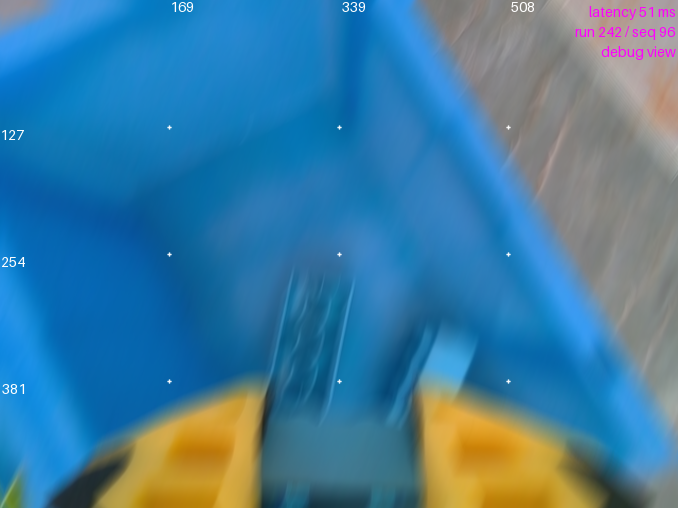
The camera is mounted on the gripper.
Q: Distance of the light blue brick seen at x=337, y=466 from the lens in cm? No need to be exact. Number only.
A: 7
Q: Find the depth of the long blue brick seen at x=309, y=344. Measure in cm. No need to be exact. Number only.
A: 21
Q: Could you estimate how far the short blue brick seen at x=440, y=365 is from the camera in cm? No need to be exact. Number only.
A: 19
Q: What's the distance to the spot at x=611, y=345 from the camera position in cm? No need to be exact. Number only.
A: 12
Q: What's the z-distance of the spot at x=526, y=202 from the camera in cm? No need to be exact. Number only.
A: 12
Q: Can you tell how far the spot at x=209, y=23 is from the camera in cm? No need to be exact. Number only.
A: 15
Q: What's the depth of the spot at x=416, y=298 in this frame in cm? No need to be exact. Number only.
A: 22
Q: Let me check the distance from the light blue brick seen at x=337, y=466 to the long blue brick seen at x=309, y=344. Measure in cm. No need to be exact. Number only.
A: 14
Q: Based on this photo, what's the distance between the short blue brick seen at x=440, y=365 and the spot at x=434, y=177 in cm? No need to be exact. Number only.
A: 9
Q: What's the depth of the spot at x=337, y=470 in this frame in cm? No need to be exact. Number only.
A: 7
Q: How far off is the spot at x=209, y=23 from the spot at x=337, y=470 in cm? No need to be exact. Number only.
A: 15
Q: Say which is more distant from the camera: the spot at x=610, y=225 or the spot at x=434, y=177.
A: spot at x=610, y=225
